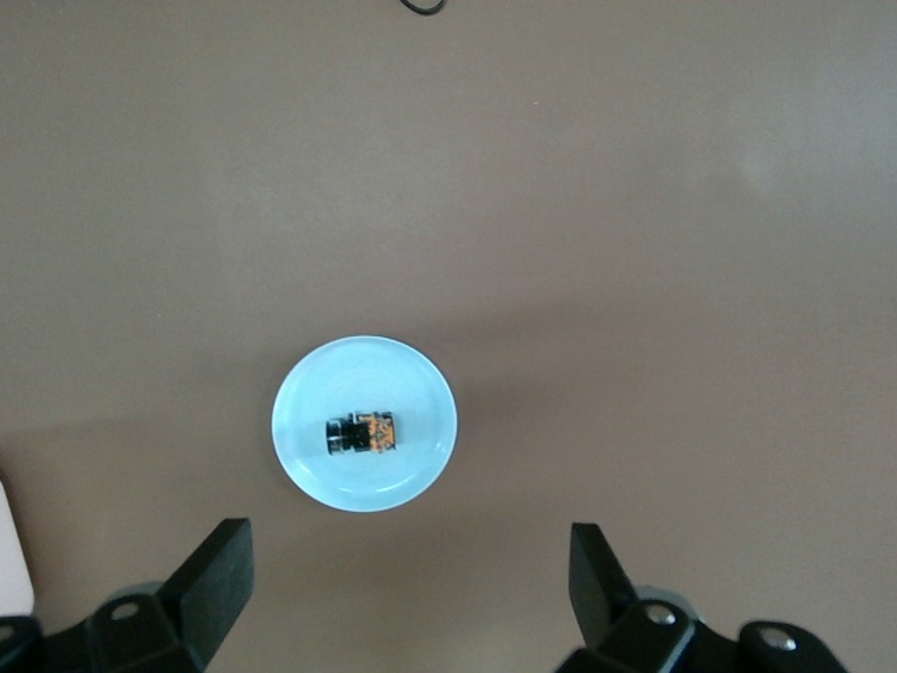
<question>Report fingertip-to-plate located at [421, 379] range. Write numbers in words.</question>
<answer>forty centimetres</answer>
